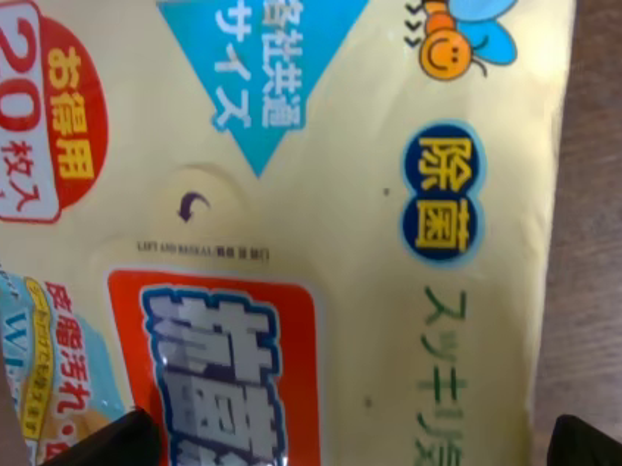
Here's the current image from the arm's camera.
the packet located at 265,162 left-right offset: 1.3 cm left
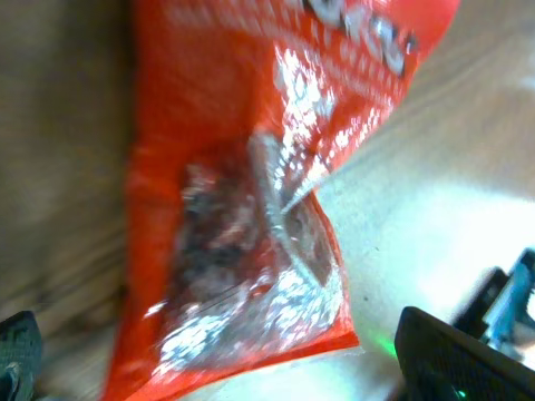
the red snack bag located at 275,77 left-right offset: 1.5 cm right
